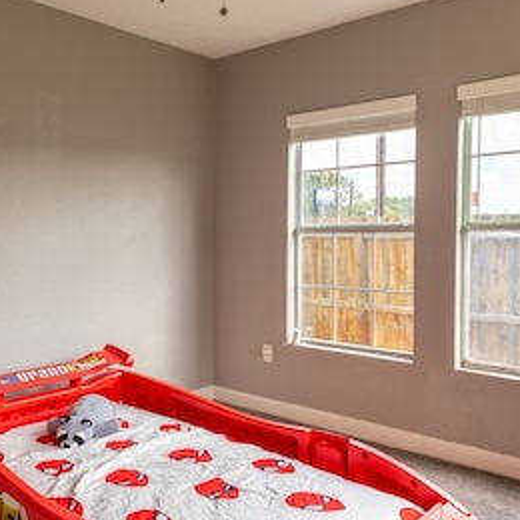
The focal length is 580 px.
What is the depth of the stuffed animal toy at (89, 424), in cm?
251.0
